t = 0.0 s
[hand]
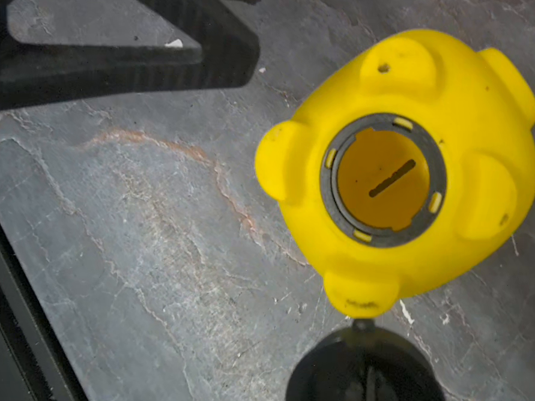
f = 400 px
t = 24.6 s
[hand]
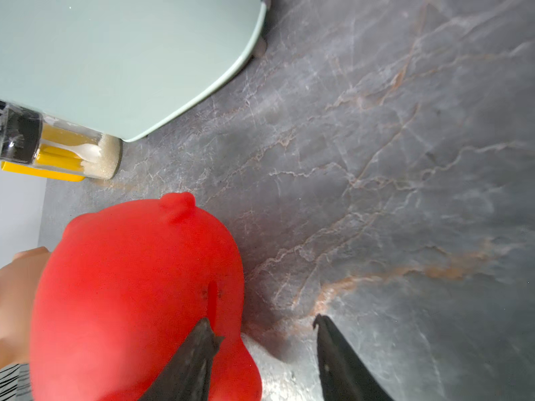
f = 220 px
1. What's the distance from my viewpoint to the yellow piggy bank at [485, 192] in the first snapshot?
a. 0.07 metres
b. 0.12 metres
b
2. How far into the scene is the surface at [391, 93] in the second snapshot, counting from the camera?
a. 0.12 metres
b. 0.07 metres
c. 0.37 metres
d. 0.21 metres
a
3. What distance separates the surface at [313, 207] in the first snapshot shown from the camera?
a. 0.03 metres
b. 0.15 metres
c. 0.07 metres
b
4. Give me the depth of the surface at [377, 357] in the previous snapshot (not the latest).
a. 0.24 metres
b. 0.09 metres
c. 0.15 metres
b
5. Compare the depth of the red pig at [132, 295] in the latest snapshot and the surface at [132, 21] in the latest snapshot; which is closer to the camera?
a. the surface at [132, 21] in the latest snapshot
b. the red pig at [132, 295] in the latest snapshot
b
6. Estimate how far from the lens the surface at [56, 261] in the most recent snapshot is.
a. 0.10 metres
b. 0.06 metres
a
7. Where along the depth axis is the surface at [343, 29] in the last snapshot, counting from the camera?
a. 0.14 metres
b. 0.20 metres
a
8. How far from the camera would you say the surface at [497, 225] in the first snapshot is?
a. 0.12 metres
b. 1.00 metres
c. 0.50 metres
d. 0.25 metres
a
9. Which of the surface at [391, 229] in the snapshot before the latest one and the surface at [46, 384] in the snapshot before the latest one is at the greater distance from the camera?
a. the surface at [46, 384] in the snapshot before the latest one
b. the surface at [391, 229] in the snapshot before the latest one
a
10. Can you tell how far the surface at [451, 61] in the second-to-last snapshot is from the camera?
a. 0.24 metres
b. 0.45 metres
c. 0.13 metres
c
